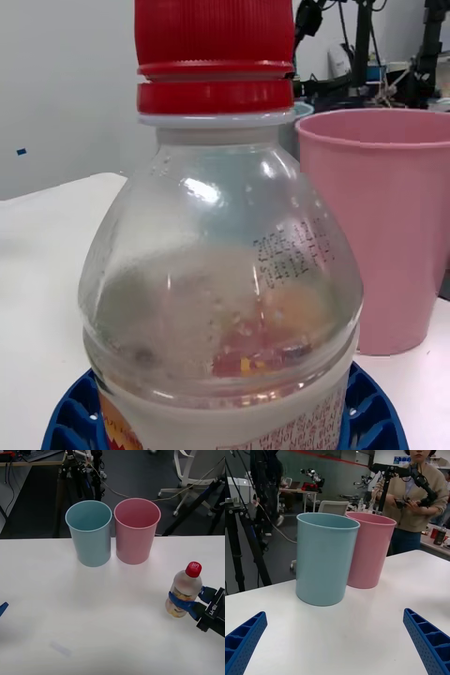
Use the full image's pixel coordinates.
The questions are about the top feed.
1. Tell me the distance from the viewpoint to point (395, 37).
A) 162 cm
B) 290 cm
B)
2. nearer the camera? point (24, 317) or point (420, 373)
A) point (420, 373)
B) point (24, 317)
A)
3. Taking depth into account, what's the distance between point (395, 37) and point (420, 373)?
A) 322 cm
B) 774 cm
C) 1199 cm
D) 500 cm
A)
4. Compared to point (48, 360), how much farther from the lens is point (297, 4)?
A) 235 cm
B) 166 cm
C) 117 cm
B)
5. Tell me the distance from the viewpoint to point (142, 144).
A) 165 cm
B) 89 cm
A)
